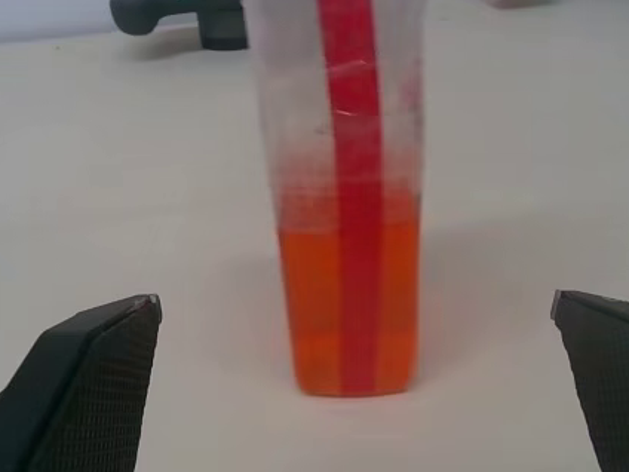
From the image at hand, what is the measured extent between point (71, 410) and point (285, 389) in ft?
0.445

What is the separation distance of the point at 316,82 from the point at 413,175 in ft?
0.121

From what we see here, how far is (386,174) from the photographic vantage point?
15.9 cm

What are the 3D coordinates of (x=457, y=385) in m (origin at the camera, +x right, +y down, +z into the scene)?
(0.047, 0.049, 0.192)

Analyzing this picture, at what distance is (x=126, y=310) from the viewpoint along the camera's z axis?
90 mm

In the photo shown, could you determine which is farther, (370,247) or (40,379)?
(370,247)

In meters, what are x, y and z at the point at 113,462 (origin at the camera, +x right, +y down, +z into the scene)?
(-0.027, 0.030, 0.077)

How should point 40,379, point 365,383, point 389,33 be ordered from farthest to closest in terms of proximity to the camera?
point 365,383 → point 389,33 → point 40,379

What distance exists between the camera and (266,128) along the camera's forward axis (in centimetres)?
15.2

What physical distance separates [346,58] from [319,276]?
2.41 inches

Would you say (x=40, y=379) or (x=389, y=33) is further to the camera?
(x=389, y=33)

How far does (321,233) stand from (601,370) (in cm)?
9.0

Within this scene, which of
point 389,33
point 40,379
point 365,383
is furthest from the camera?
point 365,383

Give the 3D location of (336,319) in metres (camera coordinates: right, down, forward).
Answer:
(0.007, 0.026, 0.179)

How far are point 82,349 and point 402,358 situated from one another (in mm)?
130

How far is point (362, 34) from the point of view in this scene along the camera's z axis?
0.143 meters

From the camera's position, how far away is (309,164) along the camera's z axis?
15.6 centimetres

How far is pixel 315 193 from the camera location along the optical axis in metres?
0.160

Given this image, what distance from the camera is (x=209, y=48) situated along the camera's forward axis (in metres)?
0.544

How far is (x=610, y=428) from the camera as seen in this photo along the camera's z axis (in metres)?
0.084

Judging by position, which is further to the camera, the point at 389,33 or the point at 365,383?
the point at 365,383

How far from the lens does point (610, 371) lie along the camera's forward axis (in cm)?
8.5
